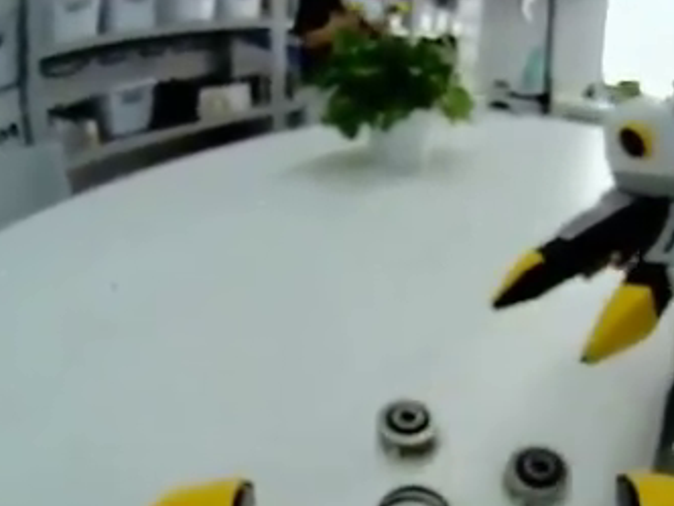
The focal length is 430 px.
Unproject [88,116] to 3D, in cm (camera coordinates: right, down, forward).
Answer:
(-142.1, -75.7, 205.1)

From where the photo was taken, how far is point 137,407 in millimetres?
319

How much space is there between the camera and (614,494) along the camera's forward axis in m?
0.203

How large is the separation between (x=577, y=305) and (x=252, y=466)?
0.352 metres

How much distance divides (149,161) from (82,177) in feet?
1.457

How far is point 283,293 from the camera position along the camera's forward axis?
467mm

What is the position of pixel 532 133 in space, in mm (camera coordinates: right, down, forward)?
(644, -419, 1319)

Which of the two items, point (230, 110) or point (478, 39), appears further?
point (478, 39)

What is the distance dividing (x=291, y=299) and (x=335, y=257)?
0.340 feet

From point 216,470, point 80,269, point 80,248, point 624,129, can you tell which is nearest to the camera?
point 624,129

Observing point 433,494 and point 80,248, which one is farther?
point 80,248

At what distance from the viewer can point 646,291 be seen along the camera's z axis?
0.581ft

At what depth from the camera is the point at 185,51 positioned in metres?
2.431

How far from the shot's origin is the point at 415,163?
2.990ft

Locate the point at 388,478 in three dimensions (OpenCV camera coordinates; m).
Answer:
(0.028, 0.143, 0.249)

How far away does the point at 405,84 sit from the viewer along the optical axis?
0.802 m

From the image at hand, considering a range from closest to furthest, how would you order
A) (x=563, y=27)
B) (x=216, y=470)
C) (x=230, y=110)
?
1. (x=216, y=470)
2. (x=230, y=110)
3. (x=563, y=27)

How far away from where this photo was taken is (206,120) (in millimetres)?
2240

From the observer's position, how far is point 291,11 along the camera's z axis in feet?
7.862

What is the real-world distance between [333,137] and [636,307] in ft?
3.833

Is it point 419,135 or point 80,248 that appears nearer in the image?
point 80,248

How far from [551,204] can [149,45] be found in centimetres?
242.0

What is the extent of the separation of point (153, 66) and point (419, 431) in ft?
8.864
